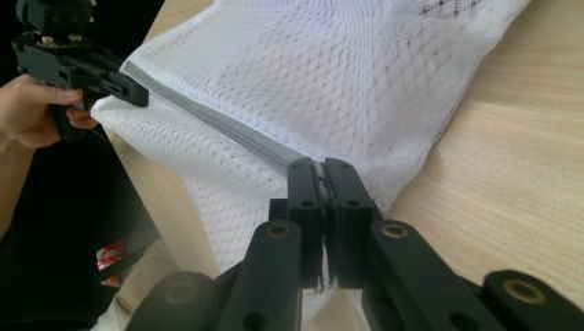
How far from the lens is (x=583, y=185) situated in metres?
0.108

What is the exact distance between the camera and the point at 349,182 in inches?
3.49

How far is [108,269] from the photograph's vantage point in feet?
4.494

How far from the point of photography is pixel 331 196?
86mm

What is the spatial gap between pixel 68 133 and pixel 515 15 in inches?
14.77

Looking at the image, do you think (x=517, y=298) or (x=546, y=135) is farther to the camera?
(x=546, y=135)

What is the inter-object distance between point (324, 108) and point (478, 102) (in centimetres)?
7.5

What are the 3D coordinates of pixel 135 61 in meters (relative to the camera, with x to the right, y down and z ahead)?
(-0.131, -0.087, 0.251)

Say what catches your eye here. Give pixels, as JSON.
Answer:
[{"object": "band", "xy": [227, 130]}]

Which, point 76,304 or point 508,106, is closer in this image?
point 508,106

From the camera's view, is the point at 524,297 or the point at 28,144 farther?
the point at 28,144

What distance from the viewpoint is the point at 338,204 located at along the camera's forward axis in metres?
0.079

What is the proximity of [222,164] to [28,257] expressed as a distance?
44.4 cm

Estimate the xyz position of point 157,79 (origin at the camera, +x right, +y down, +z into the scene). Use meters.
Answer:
(-0.108, -0.069, 0.240)

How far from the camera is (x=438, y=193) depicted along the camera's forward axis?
13.6cm

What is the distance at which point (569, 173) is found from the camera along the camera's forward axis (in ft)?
0.363

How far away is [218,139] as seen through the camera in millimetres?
178
